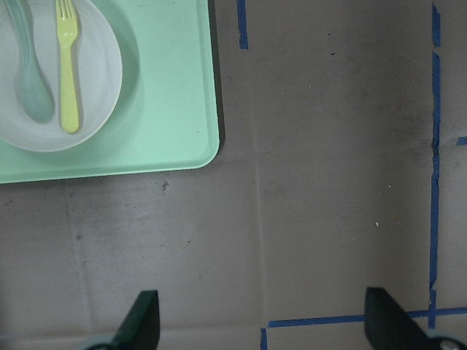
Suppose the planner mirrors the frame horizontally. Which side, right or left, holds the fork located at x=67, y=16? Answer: right
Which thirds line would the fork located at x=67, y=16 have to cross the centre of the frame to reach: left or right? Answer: right
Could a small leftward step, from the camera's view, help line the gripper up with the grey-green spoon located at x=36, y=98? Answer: yes
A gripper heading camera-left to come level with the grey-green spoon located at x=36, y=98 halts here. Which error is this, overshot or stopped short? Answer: stopped short
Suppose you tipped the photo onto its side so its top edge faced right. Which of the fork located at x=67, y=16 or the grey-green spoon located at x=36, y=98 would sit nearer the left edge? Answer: the grey-green spoon
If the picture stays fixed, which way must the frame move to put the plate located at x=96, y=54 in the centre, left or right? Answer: left
